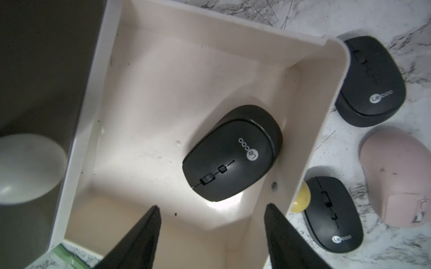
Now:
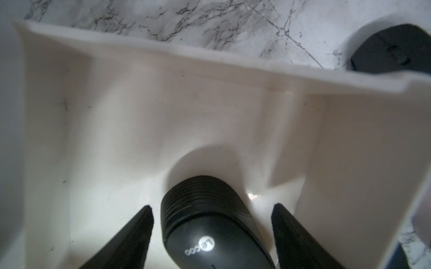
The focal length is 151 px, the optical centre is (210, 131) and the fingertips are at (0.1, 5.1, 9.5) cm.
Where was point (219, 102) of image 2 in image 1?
[226, 70]
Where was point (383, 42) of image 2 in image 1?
[350, 47]
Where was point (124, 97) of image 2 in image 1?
[157, 60]
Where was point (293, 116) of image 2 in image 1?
[277, 86]
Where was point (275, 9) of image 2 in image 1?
[275, 14]
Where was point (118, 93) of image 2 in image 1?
[153, 56]
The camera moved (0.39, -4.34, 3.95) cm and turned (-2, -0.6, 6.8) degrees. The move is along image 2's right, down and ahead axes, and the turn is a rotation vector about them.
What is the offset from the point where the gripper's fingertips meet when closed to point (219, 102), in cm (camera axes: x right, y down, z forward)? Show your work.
Same point in image 1: (226, 70)
Lens distortion: small, but non-square pixels can throw off triangulation
Depth by eye ≈ 10.7 cm
Right of the camera ≈ 0.7 cm
Down from the camera ≈ -1.9 cm
From the fingertips = (right, down, depth) − fingertips = (0.7, -1.9, 10.7) − (0.1, 5.1, 9.5) = (0.6, -7.0, 1.2) cm
Between the fingers? no
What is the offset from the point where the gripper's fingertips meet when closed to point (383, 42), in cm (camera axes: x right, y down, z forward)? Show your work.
Same point in image 1: (350, 47)
Lens distortion: small
Corrected for the turn = (350, 47) rotated by (2, 0.6, -6.8) degrees = (345, 22)
Shift in x = 345 − 383 = -38 px
Pixels from centre = 345 − 210 = 135 px
Depth = (focal length × move right − pixels from centre × move ahead) ÷ shift = (151 × 0.39 − 135 × 3.95) ÷ (-38) = (58.89 − 533.25) ÷ (-38) = -474.36 ÷ (-38) = 12.5 cm
Right of the camera ≈ 14.4 cm
Down from the camera ≈ -6.9 cm
From the fingertips = (right, down, depth) − fingertips = (14.4, -6.9, 12.5) − (0.1, 5.1, 9.5) = (14.3, -12.0, 3.0) cm
Between the fingers? no
